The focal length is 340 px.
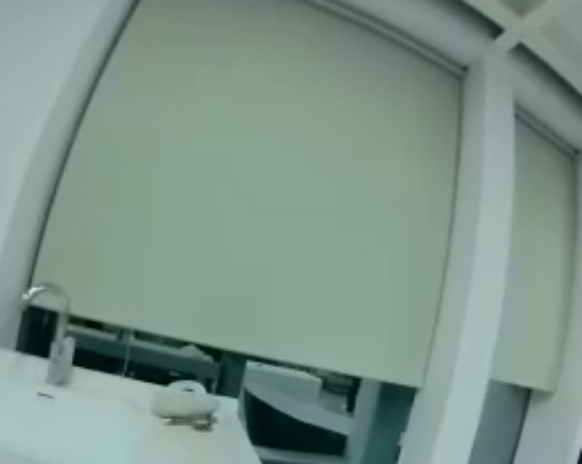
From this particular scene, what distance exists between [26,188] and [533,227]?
7.261ft

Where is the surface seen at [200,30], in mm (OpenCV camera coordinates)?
(-346, -826, 1318)

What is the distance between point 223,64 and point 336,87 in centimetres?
46.3

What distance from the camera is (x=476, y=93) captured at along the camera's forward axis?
62.75 inches

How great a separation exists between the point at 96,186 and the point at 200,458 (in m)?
0.933

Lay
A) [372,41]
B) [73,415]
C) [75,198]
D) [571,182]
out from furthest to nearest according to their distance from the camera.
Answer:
[571,182] > [372,41] > [75,198] > [73,415]

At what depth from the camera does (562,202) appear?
1802 millimetres

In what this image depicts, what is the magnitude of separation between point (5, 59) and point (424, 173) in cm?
163.2

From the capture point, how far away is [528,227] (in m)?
1.647

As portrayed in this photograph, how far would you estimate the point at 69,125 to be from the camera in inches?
41.51

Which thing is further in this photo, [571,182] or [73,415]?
[571,182]

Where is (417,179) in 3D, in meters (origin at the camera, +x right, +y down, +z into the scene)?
(0.540, -0.235, 1.460)

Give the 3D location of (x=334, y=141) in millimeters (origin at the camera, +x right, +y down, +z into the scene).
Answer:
(169, -360, 1372)

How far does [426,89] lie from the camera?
1.601 meters

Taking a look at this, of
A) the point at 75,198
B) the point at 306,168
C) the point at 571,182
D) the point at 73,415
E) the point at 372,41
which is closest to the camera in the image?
the point at 73,415

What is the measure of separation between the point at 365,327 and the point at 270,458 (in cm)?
77.2

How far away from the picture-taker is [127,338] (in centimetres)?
151.6

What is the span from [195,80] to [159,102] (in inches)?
6.50

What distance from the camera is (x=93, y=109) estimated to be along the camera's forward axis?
112.9cm

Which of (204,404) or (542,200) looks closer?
(204,404)

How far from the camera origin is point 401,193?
1.419 m

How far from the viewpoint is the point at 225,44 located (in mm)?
1333

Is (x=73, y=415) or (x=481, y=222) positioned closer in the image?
(x=73, y=415)
